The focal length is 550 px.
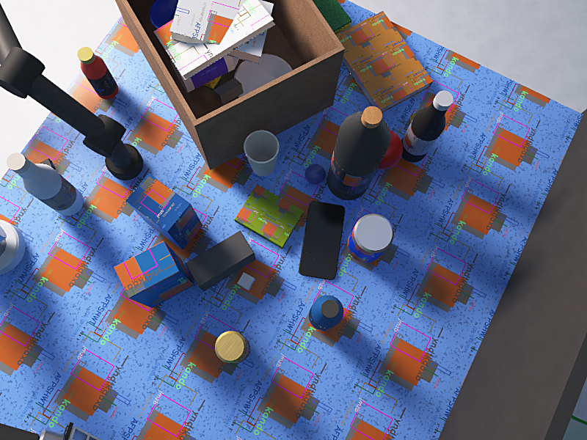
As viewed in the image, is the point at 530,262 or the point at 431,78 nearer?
the point at 530,262

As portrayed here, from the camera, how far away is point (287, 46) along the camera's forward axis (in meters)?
1.212

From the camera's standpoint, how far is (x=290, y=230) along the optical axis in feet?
3.572

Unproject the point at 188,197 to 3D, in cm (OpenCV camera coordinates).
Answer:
(-21.6, -4.6, 112.1)

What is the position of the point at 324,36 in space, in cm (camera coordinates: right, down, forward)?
(5.7, -33.7, 100.2)

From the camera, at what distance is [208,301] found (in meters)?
1.069

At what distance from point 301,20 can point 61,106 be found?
479 mm

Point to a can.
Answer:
[232,347]

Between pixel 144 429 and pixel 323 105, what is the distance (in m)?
0.729

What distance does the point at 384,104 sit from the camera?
1158 millimetres

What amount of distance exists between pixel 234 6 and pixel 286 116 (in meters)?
0.228

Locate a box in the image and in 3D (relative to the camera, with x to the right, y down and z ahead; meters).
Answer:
(154, 276), at (-0.231, 0.093, 0.909)

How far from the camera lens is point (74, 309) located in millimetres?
1059

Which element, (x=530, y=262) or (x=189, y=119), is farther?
(x=530, y=262)

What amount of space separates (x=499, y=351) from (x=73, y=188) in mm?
845

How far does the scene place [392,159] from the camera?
1.089 m

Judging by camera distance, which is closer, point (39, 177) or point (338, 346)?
point (39, 177)

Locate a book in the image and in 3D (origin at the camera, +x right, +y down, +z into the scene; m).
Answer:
[382, 62], at (0.193, -0.341, 1.183)

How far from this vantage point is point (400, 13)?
1.998 metres

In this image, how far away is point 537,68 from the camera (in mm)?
1955
